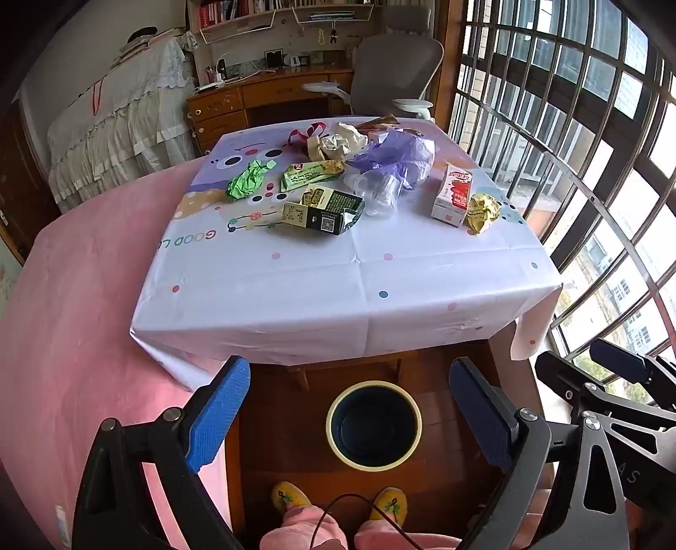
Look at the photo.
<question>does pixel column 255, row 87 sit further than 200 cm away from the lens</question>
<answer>no</answer>
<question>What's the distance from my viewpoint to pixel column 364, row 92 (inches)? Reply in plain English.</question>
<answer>Looking through the camera, pixel column 364, row 92 is about 44.5 in away.</answer>
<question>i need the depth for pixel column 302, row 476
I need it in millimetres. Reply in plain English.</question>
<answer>Pixel column 302, row 476 has a depth from the camera of 699 mm.</answer>
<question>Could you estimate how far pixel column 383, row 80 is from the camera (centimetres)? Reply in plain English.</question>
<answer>From the viewpoint of this photo, pixel column 383, row 80 is 102.9 cm away.</answer>
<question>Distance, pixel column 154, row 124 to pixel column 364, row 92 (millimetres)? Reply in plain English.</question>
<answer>Straight-line distance, pixel column 154, row 124 to pixel column 364, row 92: 1391 mm.</answer>
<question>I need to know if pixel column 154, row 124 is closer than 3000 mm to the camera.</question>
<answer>yes</answer>
